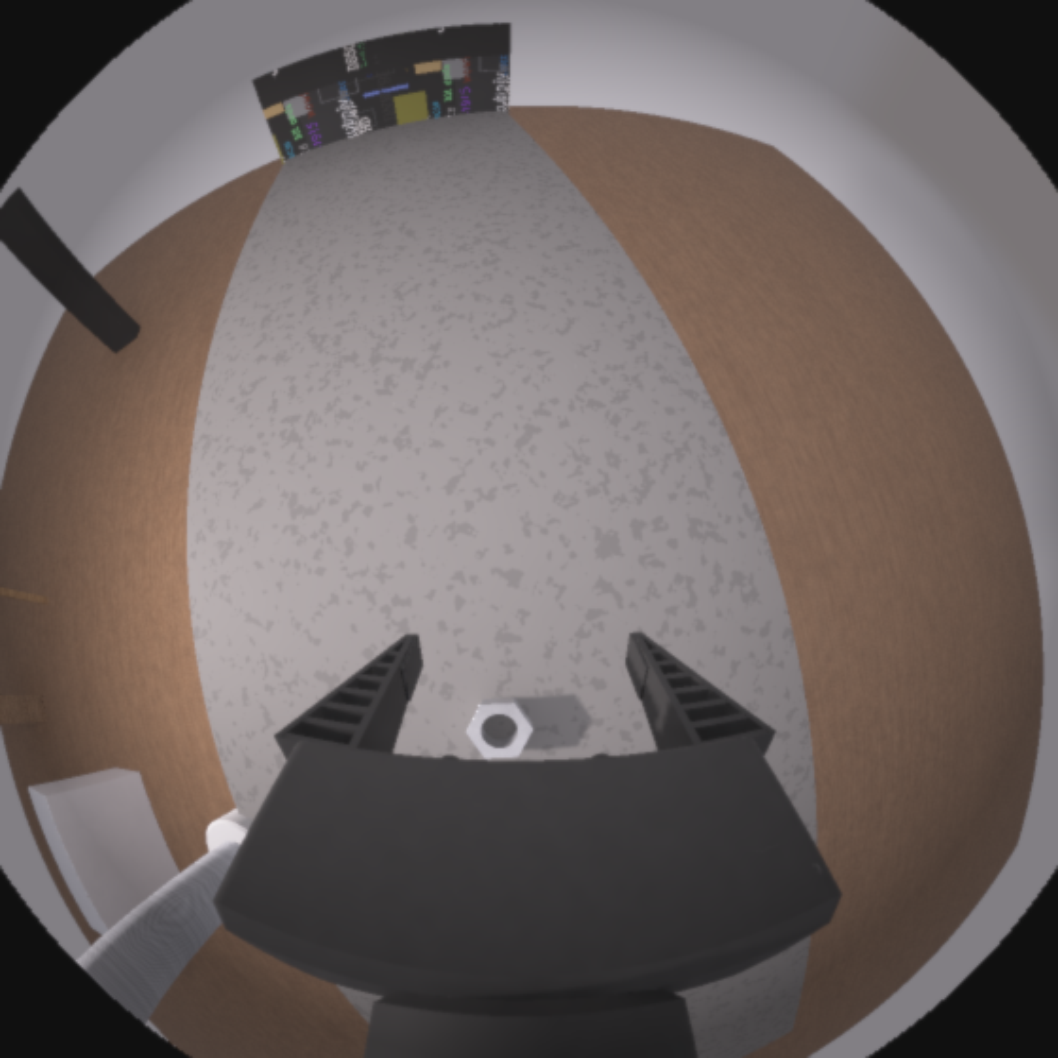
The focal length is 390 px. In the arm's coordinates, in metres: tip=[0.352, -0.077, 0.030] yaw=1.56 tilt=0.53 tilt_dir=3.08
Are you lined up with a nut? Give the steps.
Nut: at (497, 745)
Spot straight below the gripper: (519, 640)
Gap right in the picture ≈ -0.016 m
Gap up in the picture ≈ -0.073 m
Picture right, in the arm's axes = (cos(yaw), sin(yaw)) = (cos(1.56), sin(1.56)) = (0.011, 1.000)
Picture up, in the arm's axes = (-sin(yaw), cos(yaw)) = (-1.000, 0.011)
Move = gap right × picture right + gap up × picture up = -0.016 × (0.011, 1.000) + (-0.073) × (-1.000, 0.011) = (0.073, -0.017) m
Target = tip + move = (0.352, -0.077) + (0.073, -0.017) = (0.425, -0.094) m
Distance to move = √(0.073² + (-0.017)²) = 0.075 m
Lined up (within 0.02 m)? 0.075 ≥ 0.02, so no
